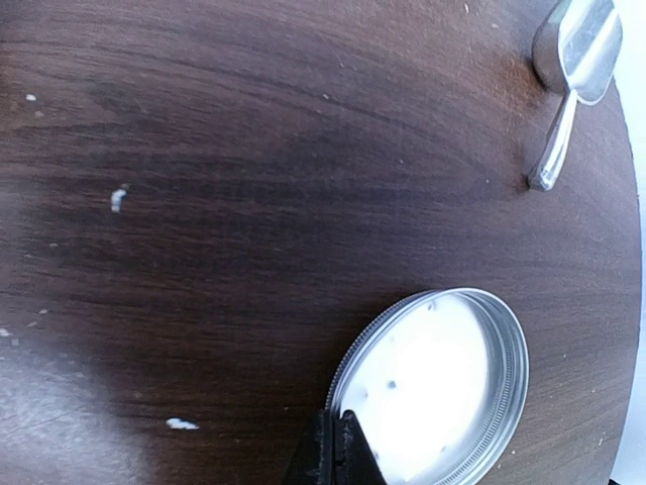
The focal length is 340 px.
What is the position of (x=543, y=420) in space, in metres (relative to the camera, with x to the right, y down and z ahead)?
(0.124, 0.103, 0.151)

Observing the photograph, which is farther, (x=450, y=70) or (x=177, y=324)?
(x=450, y=70)

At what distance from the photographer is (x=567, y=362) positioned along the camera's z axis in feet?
0.530

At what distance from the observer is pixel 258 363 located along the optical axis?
9.7 cm

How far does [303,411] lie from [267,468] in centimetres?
2.4

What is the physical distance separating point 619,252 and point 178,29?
1.027ft

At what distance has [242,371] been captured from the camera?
0.311 feet

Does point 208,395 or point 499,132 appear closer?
point 208,395

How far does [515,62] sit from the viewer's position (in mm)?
164

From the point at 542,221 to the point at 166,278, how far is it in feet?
0.570

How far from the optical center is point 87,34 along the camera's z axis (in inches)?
3.20

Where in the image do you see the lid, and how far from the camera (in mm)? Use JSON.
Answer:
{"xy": [434, 389], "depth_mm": 115}

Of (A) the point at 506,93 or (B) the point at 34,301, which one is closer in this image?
(B) the point at 34,301

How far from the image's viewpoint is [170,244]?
0.090 metres

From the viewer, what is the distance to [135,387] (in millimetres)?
82

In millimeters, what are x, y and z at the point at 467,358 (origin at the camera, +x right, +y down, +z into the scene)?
(55, 46, 122)

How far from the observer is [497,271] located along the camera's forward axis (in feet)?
0.453

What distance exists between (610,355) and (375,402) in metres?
0.220
